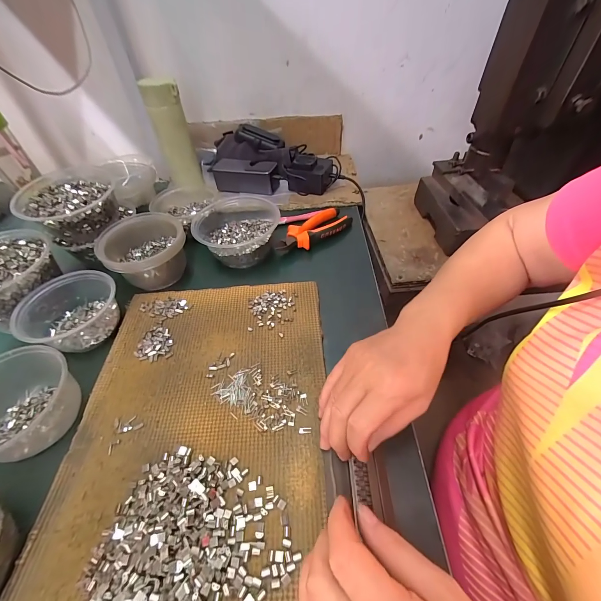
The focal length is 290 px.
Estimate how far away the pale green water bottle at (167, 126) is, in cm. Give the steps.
Edge pixels: (154, 78), (191, 187)
Actual size ≈ 22.5 cm
Size in pixels = sqrt((191 - 154)^2 + (187 - 78)^2) = 115 px
Depth = focal length * actual size / size in pixels = 290 * 22.5 / 115 = 56.7 cm
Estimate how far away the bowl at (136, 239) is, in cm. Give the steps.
Edge pixels: (94, 251), (185, 252)
Actual size ≈ 13.7 cm
Size in pixels = sqrt((185 - 94)^2 + (252 - 251)^2) = 91 px
Depth = focal length * actual size / size in pixels = 290 * 13.7 / 91 = 43.7 cm
